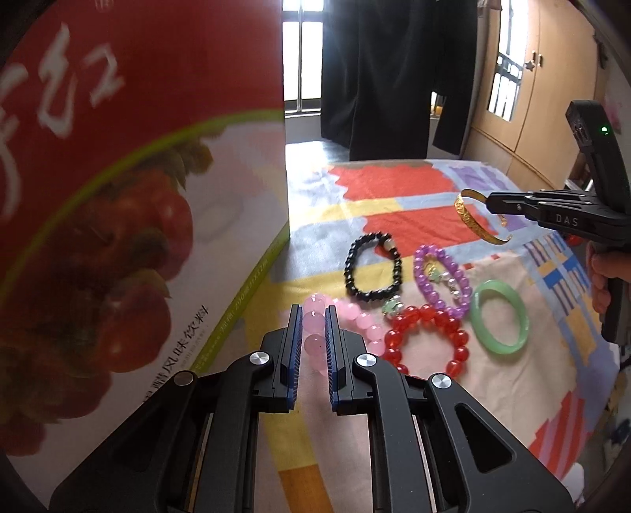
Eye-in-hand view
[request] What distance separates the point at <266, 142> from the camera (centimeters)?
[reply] 13.3 cm
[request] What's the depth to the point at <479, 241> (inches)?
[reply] 9.2 in
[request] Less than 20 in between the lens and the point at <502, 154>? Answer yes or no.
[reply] No
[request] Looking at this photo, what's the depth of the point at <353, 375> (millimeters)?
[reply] 74 mm
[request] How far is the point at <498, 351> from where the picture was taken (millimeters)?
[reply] 148 mm
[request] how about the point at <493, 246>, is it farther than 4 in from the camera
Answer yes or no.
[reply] Yes
